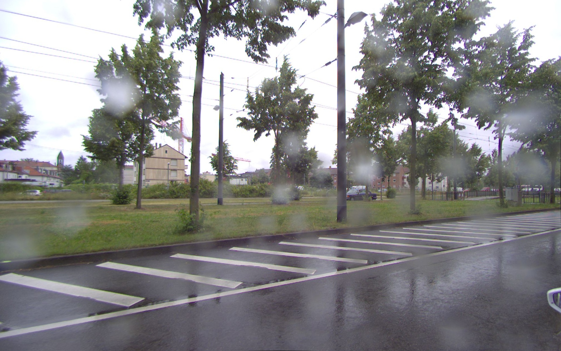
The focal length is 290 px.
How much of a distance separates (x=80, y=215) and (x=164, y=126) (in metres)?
7.85

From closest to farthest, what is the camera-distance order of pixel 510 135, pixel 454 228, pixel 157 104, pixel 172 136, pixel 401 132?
pixel 454 228 < pixel 157 104 < pixel 172 136 < pixel 510 135 < pixel 401 132

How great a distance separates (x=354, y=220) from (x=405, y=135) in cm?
2629

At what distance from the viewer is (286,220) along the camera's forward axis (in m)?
9.69

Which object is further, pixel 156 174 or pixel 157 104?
pixel 156 174

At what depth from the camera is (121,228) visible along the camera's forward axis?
324 inches

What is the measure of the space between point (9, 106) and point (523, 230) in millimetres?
32449

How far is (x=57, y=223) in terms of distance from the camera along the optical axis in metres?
8.69

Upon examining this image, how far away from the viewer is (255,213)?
12.4m

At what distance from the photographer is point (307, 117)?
2244cm

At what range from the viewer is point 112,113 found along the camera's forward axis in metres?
16.2

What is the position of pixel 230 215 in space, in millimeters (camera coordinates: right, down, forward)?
(-2142, 1485, 11878)

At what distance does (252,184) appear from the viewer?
46.2m

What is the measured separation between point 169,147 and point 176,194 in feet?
140

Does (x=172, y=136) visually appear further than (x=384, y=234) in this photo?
Yes

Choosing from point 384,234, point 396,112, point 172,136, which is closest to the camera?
point 384,234

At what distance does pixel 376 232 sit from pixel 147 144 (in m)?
25.4

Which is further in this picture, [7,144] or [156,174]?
[156,174]

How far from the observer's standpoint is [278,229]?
25.4 ft

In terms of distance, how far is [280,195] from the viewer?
22136 millimetres

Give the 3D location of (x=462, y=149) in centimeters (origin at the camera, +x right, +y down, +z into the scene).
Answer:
(3639, -557, 5834)

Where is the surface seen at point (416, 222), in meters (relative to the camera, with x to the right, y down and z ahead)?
(5.07, 1.62, 10.89)

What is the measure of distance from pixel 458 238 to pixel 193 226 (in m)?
7.09
